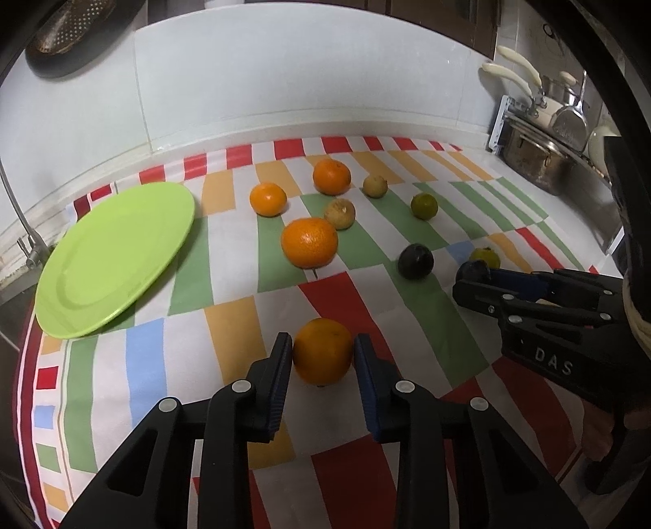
(1) What distance separates the surface at (x=250, y=363) from the surface at (x=175, y=238)? Roughly is fine.
Solution: 0.13 m
(2) Of the surface at (x=400, y=394) and the surface at (x=250, y=363), which has the smaller depth?
Solution: the surface at (x=400, y=394)
(3) Is the distance from the camera to the surface at (x=338, y=267) greater than the distance to the surface at (x=282, y=317)? True or false?
Solution: true
(4) Would you say the surface at (x=524, y=353) sits under 0.2 m away from the camera? True or false?
Solution: true
(5) Tell me the distance between the surface at (x=400, y=394) and the surface at (x=338, y=267). Roughly is fine.
Solution: 0.13 m
(6) What's the camera's distance to the surface at (x=175, y=238)? Roughly is fine.
Solution: 0.18 m
(7) What's the depth of the surface at (x=462, y=150) in this frame? Roughly is fine.
Solution: 0.41 m
